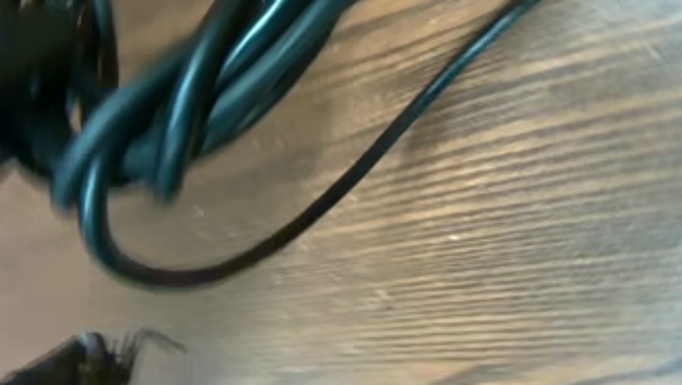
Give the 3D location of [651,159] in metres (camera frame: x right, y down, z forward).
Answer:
(0.087, -0.009, 0.180)

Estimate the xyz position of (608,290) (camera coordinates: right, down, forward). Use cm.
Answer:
(8.1, 3.0, 20.1)

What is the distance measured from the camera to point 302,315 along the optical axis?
0.289 metres

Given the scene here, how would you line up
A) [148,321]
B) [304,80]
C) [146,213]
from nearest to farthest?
[304,80] → [146,213] → [148,321]

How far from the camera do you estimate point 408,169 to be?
0.232 meters

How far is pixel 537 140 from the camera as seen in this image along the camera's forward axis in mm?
199

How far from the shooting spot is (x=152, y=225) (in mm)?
335

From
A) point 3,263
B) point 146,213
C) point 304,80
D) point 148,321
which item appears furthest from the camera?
point 3,263

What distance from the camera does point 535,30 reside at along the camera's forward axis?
0.188 metres

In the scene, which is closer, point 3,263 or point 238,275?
point 238,275

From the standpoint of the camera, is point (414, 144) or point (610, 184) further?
point (414, 144)

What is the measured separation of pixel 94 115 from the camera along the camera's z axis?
13.6 cm

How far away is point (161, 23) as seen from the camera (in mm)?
287

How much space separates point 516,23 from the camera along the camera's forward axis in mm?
191

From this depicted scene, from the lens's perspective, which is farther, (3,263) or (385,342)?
(3,263)

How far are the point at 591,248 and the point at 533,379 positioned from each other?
0.055m

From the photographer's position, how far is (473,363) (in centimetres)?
24.2

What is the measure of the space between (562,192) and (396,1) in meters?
0.080

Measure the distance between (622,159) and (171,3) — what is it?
0.189 meters

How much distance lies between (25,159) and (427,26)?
0.119 meters

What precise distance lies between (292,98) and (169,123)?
12.5 cm

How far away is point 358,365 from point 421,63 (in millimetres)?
128

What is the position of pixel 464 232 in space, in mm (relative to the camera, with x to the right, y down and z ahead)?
(42, 13, 226)
